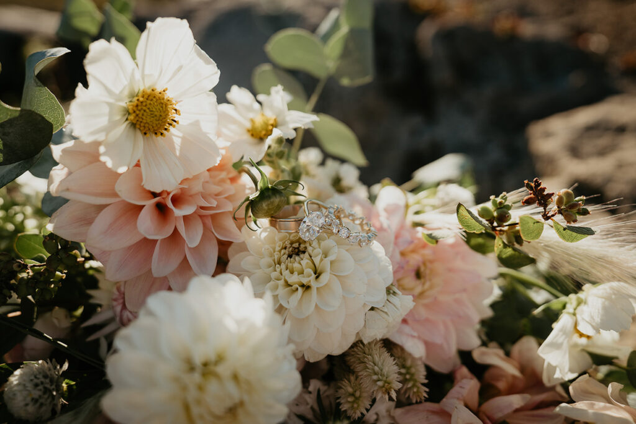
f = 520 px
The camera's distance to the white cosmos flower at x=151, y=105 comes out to 20.4 centimetres.
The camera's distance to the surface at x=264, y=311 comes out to 17.5 centimetres.
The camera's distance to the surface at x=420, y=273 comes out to 25.7 centimetres.
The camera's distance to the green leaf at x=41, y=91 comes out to 21.8 centimetres.
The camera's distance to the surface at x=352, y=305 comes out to 20.5 centimetres.
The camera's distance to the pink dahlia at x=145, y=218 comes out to 20.4 centimetres.
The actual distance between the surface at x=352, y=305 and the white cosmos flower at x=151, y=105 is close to 11.2 centimetres.
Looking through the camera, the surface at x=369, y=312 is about 21.5 centimetres away.
